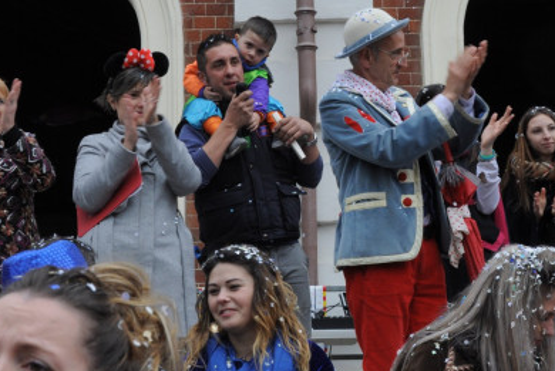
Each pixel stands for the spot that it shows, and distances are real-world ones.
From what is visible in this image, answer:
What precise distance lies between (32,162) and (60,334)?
96.4 inches

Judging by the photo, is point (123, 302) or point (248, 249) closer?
point (123, 302)

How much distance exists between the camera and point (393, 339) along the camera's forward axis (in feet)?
12.8

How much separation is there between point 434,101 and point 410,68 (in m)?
2.58

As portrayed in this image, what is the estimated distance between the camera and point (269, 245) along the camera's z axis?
4395 mm

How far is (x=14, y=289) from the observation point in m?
2.21

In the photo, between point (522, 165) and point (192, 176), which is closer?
point (192, 176)

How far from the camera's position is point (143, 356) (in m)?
2.33

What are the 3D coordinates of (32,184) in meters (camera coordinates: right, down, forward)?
(-0.96, -0.01, 4.46)

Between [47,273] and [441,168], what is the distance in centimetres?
241

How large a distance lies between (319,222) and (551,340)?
2745 mm

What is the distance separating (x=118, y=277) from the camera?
96.8 inches

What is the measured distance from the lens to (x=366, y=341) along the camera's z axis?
12.9ft

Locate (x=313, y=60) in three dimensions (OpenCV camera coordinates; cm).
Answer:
(20, -68, 618)

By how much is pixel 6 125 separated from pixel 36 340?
2678 millimetres

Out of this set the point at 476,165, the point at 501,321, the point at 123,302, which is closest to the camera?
the point at 123,302

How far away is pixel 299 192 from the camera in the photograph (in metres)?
4.56

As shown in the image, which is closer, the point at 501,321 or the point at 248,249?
the point at 501,321

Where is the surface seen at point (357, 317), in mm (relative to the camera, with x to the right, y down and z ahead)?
(284, 467, 4035)

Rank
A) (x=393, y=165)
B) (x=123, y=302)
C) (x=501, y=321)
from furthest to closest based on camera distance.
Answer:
(x=393, y=165) > (x=501, y=321) > (x=123, y=302)

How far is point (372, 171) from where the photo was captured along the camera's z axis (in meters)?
4.07

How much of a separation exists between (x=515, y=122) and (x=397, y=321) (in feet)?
22.1

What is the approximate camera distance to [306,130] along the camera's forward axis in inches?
176
